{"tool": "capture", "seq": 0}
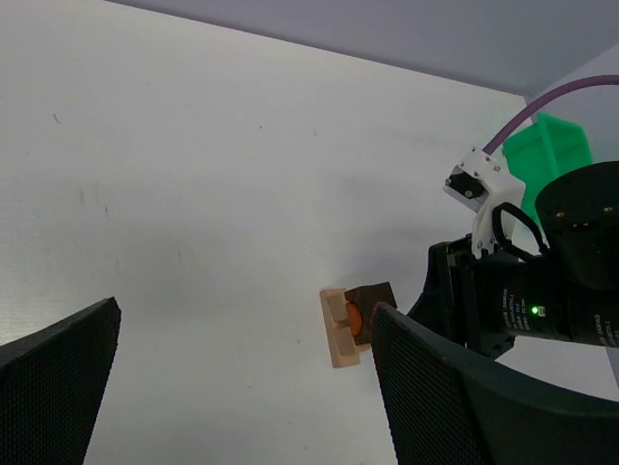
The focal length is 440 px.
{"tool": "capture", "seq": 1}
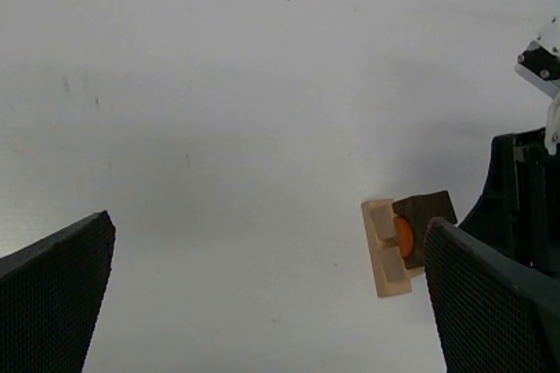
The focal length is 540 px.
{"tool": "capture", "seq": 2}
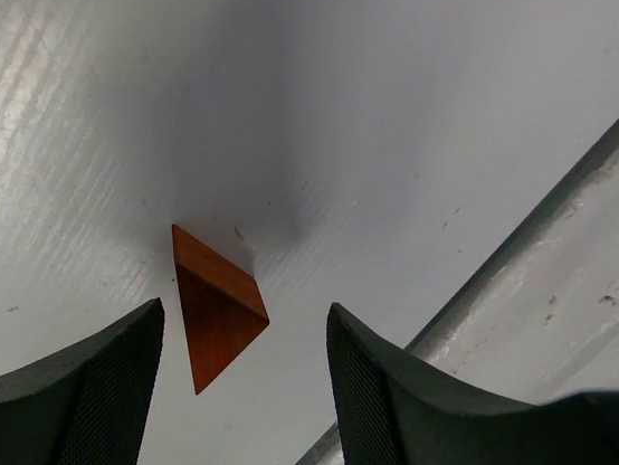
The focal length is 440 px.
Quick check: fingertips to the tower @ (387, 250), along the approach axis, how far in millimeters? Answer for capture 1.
169 mm.
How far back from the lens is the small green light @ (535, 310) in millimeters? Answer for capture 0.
Estimated at 298 mm.
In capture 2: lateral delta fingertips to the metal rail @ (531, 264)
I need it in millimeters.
I'd say 130 mm to the right.
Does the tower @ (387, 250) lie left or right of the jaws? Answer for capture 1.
Right, I think.
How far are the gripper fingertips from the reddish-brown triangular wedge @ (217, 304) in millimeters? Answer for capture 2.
Around 9 mm to the reddish-brown triangular wedge @ (217, 304).
